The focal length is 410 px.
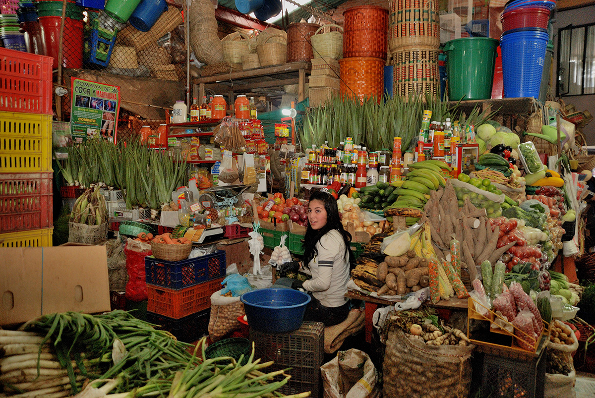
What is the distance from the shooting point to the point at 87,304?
166 centimetres

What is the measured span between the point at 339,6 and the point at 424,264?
11767 millimetres

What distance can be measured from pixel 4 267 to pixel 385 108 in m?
4.93

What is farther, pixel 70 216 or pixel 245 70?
pixel 245 70

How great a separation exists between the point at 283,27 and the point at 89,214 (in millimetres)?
6874

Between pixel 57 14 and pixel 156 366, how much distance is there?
8094 mm

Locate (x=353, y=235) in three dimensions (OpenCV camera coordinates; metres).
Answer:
(0.56, 0.37, 4.12)

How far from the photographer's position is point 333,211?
11.1 feet

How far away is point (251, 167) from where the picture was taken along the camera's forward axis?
5621 millimetres

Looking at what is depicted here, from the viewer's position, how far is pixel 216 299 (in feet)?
11.9

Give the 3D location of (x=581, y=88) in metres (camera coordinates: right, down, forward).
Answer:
(7.21, -2.79, 10.48)

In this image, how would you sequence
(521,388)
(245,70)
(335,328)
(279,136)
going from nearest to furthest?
(521,388) → (335,328) → (279,136) → (245,70)

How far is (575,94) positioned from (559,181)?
6.58 m

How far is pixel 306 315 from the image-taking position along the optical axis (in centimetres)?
329

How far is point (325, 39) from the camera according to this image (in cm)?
729

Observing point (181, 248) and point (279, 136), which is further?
point (279, 136)

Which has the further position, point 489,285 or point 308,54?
point 308,54

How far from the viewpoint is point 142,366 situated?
4.90 ft

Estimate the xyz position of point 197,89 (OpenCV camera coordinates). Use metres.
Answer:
(-2.26, -2.47, 9.33)

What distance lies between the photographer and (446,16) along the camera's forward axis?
7.30 m

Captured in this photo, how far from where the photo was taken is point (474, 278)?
3074 mm

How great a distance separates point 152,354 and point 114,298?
3.62 m

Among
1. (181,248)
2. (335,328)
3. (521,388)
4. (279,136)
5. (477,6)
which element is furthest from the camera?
(477,6)
